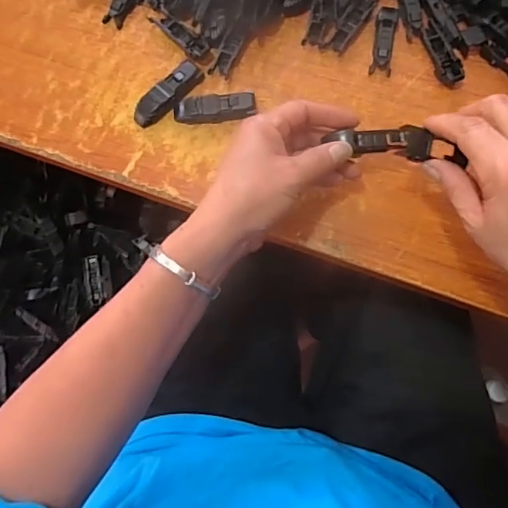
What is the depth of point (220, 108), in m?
0.42
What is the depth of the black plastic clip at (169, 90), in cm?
43.7
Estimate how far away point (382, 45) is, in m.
0.45
